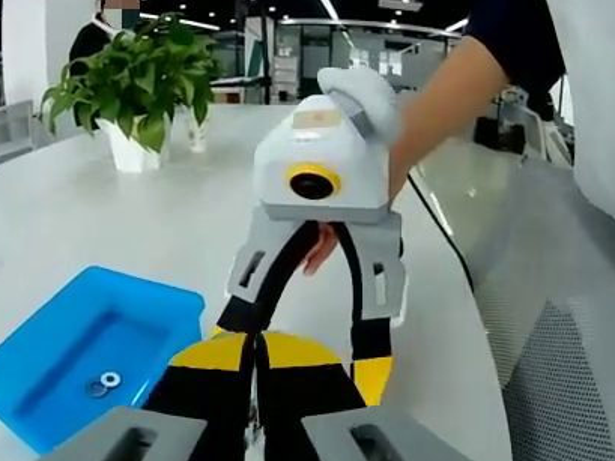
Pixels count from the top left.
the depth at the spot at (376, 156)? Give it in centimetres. 16.4 cm
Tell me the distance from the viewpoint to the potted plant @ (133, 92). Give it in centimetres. 48.0 cm
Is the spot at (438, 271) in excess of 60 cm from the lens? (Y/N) N
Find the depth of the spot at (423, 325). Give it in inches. 11.4 in
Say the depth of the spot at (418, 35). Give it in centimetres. 481.1 cm
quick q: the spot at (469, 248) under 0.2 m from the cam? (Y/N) N
